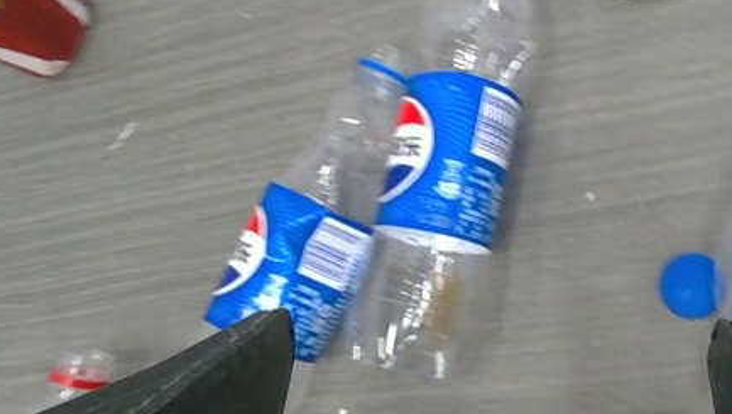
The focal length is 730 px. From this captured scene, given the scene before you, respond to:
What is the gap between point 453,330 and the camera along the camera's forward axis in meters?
0.34

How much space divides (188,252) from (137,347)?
0.212 ft

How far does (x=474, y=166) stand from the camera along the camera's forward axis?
0.33 meters

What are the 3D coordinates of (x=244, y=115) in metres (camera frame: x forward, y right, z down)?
(0.469, -0.071, -0.054)

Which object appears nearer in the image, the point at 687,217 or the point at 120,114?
the point at 687,217

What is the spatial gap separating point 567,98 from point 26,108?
0.38 m

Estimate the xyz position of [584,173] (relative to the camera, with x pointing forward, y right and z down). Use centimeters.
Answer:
(35.7, 11.0, -1.7)

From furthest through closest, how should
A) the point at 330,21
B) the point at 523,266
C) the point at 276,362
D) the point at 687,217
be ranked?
1. the point at 330,21
2. the point at 523,266
3. the point at 687,217
4. the point at 276,362

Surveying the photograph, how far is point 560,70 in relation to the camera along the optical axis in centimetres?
37.6

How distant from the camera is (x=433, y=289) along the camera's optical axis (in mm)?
331

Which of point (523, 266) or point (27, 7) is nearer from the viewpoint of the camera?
point (523, 266)

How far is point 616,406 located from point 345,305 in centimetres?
14.6

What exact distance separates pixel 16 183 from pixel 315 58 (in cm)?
23.7

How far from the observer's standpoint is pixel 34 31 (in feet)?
1.69

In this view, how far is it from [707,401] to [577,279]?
0.275ft

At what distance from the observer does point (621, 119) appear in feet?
1.16

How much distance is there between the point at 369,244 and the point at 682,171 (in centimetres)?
15.9

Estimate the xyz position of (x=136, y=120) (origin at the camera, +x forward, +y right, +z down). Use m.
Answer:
(0.510, -0.143, -0.054)

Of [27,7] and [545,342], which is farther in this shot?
[27,7]

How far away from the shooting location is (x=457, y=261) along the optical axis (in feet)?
1.08

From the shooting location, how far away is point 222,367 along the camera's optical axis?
0.12 m

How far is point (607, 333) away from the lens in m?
0.33

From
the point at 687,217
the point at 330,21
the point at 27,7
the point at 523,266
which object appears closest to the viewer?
the point at 687,217
